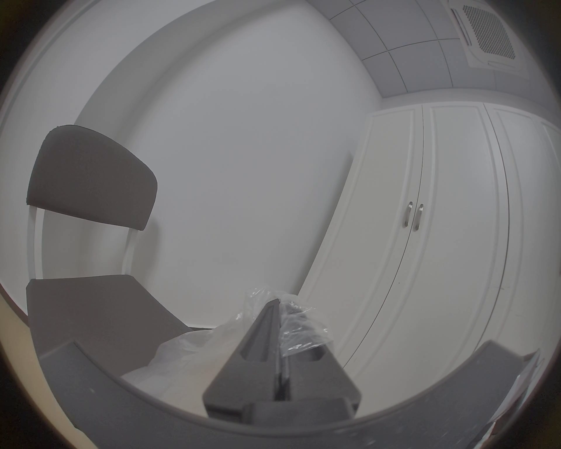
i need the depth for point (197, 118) It's 52.5 centimeters away.
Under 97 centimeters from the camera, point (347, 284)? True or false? true
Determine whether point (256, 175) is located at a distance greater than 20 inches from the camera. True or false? true
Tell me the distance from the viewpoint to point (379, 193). About 63.0 centimeters.
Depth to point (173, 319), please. Approximately 31.5 centimeters.
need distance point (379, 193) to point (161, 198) They're about 96.5 centimeters apart.
